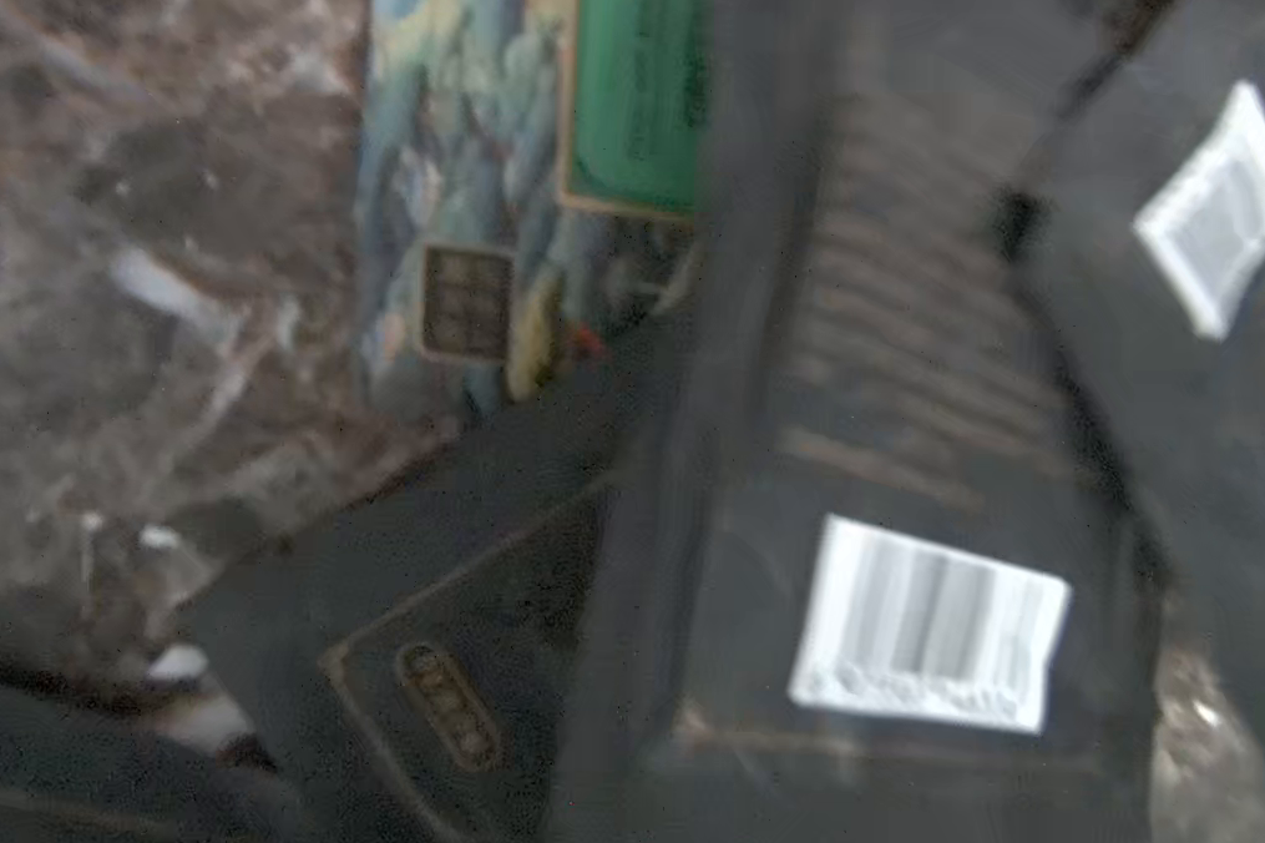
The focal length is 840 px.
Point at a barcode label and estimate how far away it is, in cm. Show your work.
Location: (929, 637)
Opposite edges: (913, 717), (949, 548)
Size in the image = sqrt((949 - 913)^2 + (717 - 548)^2) = 173 px
Physical size: about 1.7 cm
Distance = focal length * physical size / size in the image = 840 * 1.7 / 173 = 8.3 cm
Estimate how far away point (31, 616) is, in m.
0.077
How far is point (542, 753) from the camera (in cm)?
8.6
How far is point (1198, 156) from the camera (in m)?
0.109
